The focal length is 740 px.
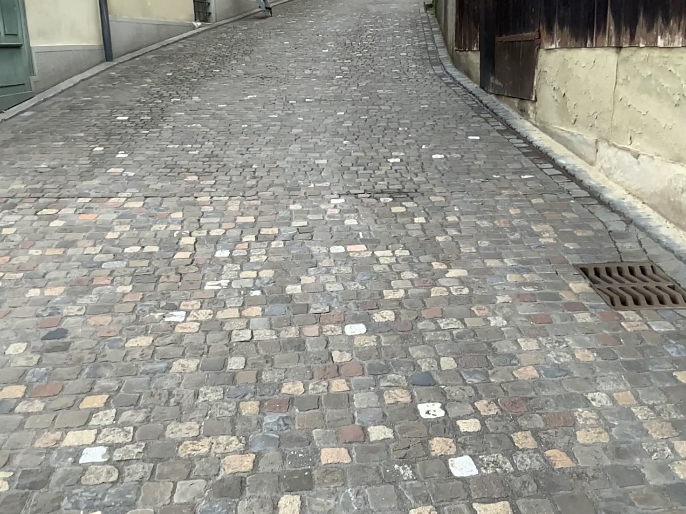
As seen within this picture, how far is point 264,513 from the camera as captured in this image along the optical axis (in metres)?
2.05

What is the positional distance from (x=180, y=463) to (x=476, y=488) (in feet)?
2.92

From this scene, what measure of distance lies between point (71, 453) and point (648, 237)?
10.1ft

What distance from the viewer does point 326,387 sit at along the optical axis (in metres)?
2.65

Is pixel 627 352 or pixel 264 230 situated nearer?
pixel 627 352

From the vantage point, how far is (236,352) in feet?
9.56

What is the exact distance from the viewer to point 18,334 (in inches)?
119

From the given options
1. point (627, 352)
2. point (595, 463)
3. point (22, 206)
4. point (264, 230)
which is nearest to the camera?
point (595, 463)

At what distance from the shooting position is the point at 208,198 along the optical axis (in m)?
4.61

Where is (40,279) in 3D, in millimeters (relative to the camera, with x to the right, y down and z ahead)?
(-1448, 106, 3540)

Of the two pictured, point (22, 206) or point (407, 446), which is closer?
point (407, 446)

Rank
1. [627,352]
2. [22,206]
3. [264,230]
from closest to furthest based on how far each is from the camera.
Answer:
1. [627,352]
2. [264,230]
3. [22,206]

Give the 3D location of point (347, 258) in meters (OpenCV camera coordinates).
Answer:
(0.02, 0.01, 3.74)

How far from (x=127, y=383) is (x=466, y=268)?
1703 millimetres

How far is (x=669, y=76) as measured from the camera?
12.9 feet

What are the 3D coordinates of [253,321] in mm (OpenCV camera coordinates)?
(-381, 273, 3154)

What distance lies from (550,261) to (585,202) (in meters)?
1.05

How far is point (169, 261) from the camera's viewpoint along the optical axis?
3735mm

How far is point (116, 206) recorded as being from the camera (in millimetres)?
4520

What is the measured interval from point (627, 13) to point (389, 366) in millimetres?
2845

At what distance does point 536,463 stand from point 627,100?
2.96 m

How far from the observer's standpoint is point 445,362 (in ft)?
9.13
